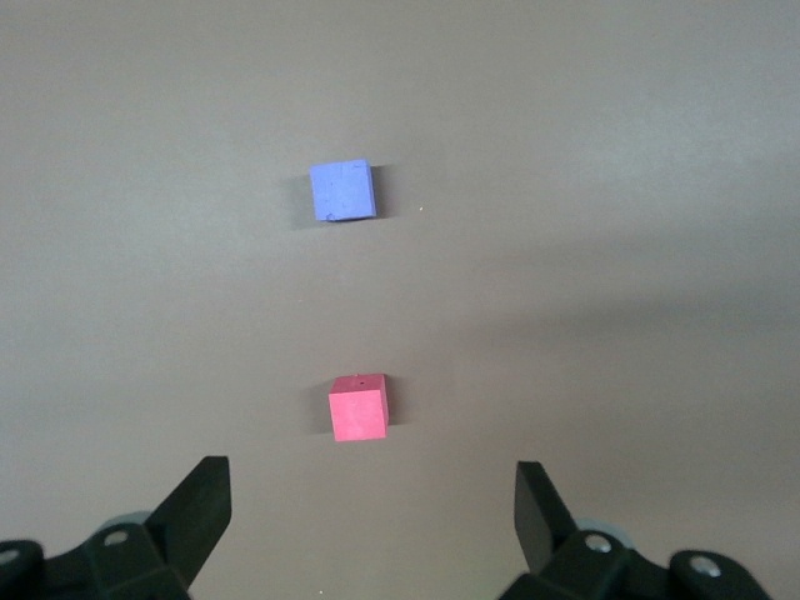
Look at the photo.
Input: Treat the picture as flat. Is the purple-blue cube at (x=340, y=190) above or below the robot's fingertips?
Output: Above
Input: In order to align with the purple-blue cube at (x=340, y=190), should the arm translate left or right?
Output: Left
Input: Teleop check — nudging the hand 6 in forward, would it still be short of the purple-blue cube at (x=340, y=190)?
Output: Yes
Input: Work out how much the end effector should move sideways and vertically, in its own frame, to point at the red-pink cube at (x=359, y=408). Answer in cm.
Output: 4.1 cm to the left / 8.9 cm down
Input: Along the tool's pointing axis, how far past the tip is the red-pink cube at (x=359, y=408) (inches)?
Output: 15.1 in
